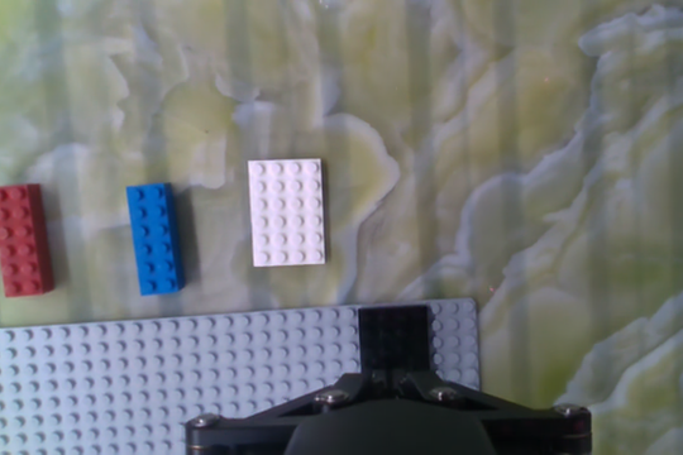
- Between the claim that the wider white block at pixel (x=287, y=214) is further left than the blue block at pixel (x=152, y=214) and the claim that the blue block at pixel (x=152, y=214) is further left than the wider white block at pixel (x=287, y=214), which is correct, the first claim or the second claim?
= the second claim
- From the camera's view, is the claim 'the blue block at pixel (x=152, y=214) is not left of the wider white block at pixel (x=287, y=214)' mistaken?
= yes
